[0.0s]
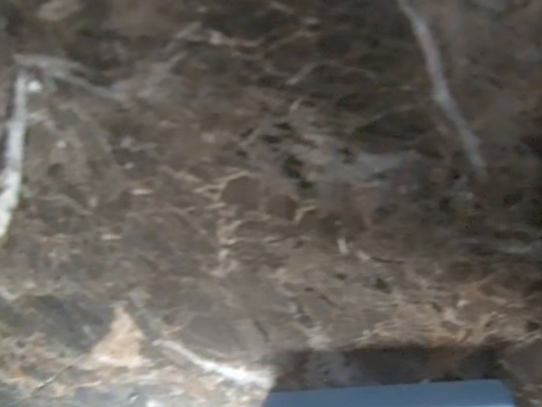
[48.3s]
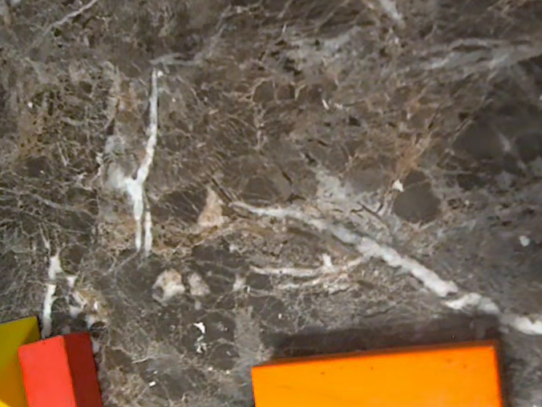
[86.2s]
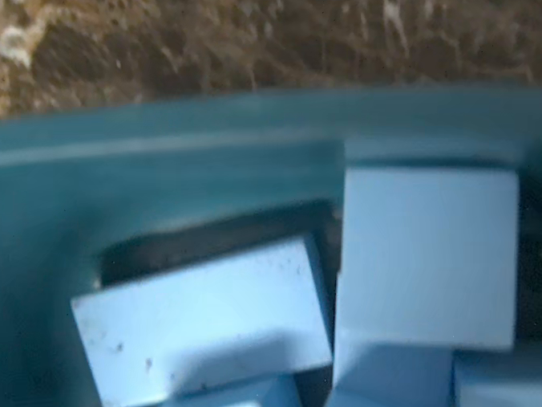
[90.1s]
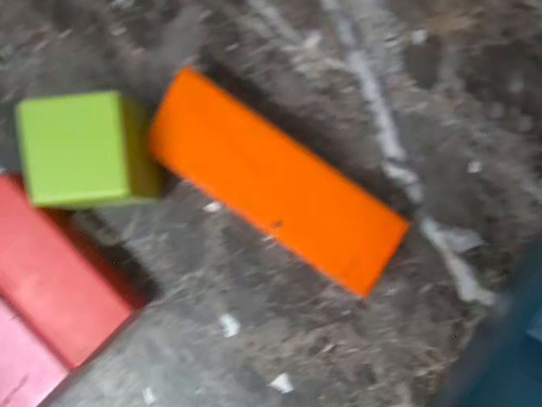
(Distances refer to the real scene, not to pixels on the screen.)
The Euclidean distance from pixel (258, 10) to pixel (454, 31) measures 6.8 cm.
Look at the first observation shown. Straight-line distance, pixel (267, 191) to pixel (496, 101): 5.6 cm.
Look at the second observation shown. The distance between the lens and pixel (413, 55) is 18.9 cm.
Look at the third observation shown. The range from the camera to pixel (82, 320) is 13.8 cm.
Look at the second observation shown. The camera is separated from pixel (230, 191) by 22.3 cm.
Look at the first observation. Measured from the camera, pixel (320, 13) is 12.6 cm away.
